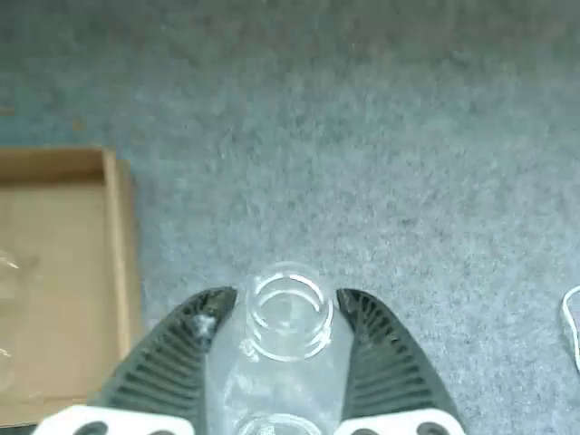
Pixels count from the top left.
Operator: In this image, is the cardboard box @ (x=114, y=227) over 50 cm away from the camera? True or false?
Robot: False.
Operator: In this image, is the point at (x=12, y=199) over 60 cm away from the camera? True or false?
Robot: False.
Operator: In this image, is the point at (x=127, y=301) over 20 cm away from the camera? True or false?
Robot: True.
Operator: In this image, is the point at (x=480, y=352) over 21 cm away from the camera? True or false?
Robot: True.
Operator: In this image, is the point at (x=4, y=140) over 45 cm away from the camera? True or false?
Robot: False.
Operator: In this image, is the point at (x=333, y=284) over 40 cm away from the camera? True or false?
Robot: False.
